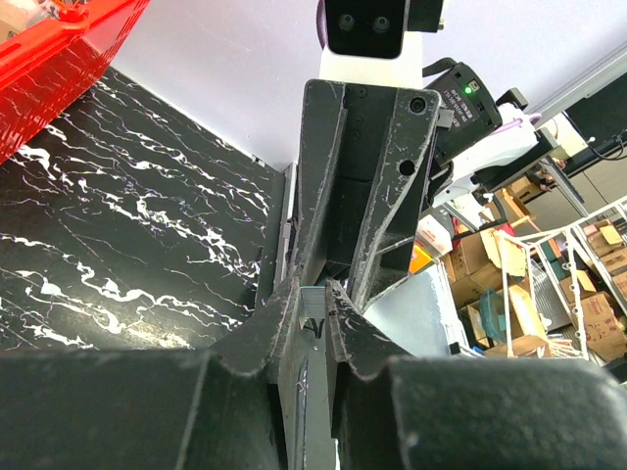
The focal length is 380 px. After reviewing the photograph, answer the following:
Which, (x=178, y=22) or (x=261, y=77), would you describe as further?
(x=261, y=77)

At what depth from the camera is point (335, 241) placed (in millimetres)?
226

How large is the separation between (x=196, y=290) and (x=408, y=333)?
50.1cm

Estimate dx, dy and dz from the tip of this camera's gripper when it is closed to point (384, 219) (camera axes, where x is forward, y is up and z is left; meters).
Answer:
(0.022, 0.028, -0.033)

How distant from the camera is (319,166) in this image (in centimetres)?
18.8

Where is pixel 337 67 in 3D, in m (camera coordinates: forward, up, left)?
(0.214, 0.097, -0.013)

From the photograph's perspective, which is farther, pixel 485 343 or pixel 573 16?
pixel 485 343

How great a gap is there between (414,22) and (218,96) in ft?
2.09

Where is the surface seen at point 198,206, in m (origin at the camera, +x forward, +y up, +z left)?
(0.623, 0.053, 0.190)

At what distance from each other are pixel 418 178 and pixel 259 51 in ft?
1.99

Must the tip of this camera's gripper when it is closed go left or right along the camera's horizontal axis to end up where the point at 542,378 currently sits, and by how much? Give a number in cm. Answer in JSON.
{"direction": "right", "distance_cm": 2.1}

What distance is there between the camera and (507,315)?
2.51 m

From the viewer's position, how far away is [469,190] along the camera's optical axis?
54.5cm

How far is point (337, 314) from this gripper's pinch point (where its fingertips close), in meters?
0.05

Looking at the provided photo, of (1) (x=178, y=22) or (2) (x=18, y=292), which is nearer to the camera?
(2) (x=18, y=292)

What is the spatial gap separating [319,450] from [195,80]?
2.214 feet

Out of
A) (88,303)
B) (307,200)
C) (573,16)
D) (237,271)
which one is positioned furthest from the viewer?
(573,16)

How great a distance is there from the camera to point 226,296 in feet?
1.86

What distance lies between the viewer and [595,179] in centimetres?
346.7

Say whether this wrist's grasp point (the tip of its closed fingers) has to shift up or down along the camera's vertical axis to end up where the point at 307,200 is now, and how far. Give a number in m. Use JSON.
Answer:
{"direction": "up", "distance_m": 0.037}

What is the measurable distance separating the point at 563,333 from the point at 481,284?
100.9 cm

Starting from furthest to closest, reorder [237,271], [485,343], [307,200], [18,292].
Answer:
1. [485,343]
2. [237,271]
3. [18,292]
4. [307,200]

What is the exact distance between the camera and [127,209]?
530 millimetres

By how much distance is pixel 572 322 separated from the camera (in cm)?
313.6

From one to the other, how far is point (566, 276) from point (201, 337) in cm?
374.9

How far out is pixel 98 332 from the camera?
0.42m

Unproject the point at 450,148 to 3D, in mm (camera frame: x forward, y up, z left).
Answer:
(278, 66, -99)
